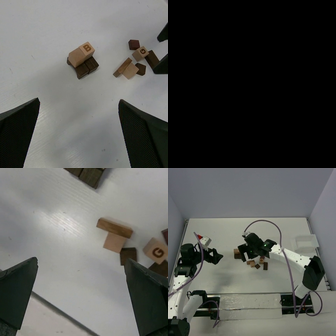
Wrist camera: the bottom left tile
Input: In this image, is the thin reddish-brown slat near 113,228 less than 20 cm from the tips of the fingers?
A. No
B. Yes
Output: B
